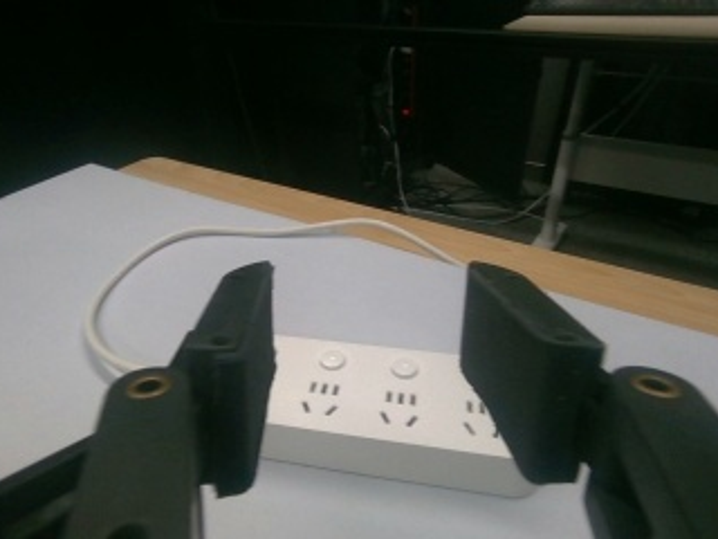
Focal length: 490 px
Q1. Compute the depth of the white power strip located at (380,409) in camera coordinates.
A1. 25.7 centimetres

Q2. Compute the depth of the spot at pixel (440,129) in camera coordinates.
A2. 215.4 centimetres

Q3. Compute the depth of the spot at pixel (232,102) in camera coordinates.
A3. 155.7 centimetres

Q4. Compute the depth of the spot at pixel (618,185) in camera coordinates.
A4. 159.3 centimetres

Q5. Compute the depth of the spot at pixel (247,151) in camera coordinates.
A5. 165.8 centimetres

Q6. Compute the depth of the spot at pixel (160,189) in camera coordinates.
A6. 57.2 centimetres

